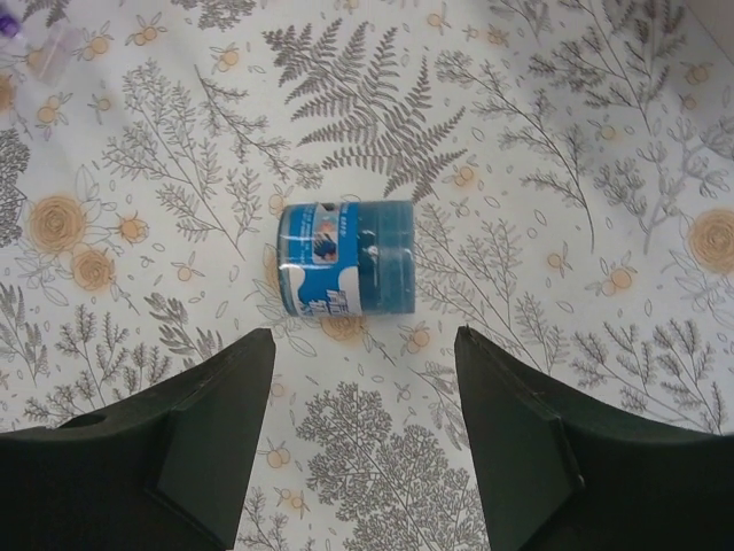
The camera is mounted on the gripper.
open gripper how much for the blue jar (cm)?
6.9 cm
